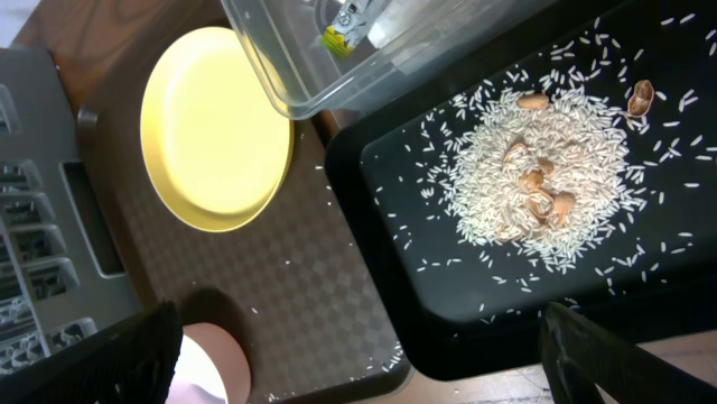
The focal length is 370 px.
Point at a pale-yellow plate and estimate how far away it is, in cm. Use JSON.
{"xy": [215, 130], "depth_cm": 35.1}
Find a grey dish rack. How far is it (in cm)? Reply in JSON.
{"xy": [68, 296], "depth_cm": 37.5}
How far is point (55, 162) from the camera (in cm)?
41.6
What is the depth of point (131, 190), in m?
0.417
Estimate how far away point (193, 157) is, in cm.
36.6
